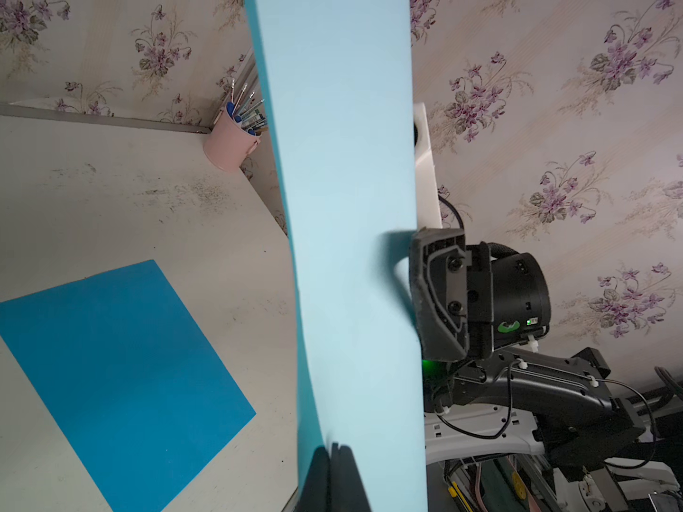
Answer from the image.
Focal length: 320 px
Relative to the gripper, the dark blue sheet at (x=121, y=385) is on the left.
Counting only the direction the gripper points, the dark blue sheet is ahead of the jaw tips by twenty-five centimetres.
